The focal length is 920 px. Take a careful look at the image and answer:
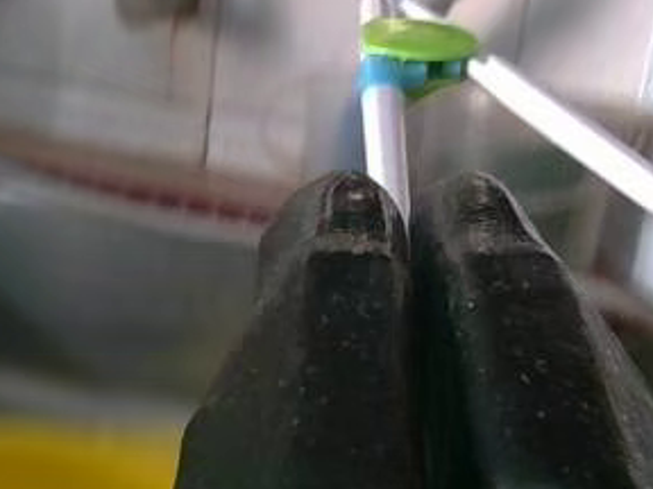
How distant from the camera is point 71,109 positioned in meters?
0.609

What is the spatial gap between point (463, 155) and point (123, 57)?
254 millimetres

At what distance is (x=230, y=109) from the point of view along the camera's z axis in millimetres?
585

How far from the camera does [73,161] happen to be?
0.574 metres

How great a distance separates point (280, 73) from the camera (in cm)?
56.9

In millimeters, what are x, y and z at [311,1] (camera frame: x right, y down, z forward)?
(-10, -150, 549)

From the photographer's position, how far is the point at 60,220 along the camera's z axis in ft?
1.761

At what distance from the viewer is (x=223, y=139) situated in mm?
593

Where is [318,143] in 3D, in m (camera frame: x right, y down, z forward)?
(-0.005, -0.059, 0.521)

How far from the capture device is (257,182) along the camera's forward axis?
577 mm

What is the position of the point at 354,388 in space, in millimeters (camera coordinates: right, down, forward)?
(2, 9, 62)

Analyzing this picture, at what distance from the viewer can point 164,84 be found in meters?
0.589

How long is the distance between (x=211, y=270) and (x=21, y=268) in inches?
4.86

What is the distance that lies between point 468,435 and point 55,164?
1.766ft

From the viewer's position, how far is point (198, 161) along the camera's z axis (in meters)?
0.600
